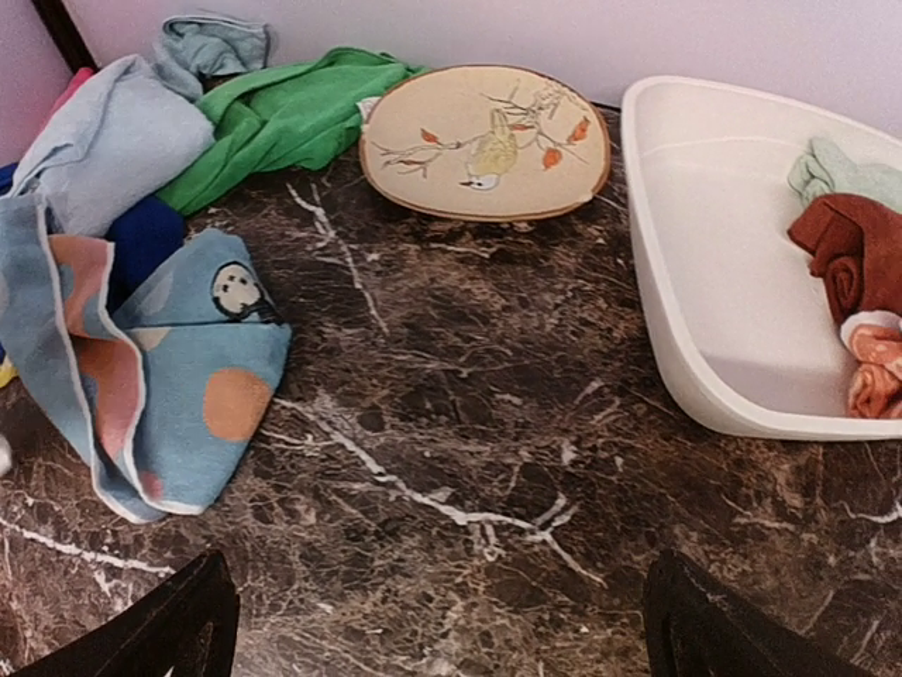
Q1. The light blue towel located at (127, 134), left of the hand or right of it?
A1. left

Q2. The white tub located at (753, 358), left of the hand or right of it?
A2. right

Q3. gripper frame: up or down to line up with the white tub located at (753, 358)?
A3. down

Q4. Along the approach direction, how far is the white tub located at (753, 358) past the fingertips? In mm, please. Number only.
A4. 183

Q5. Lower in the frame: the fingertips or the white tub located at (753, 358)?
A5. the fingertips

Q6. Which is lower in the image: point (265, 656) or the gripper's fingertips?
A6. point (265, 656)

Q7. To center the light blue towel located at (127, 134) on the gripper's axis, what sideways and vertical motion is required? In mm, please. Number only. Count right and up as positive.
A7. (-273, 104)

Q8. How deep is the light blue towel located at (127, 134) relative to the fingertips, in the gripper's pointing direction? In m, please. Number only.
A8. 0.317

